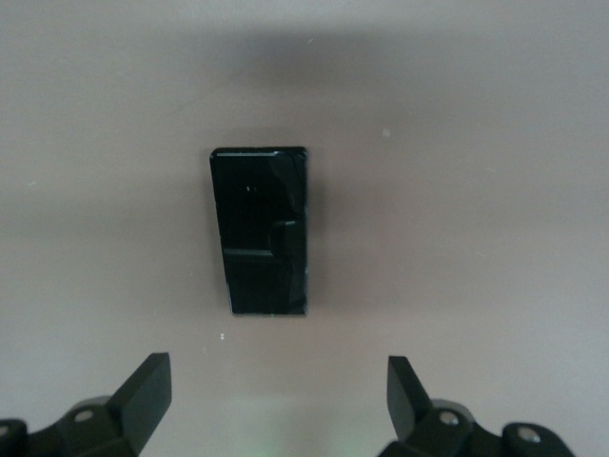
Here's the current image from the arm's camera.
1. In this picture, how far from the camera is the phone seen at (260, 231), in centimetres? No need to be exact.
Approx. 30 cm
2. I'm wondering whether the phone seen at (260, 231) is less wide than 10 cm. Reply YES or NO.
YES
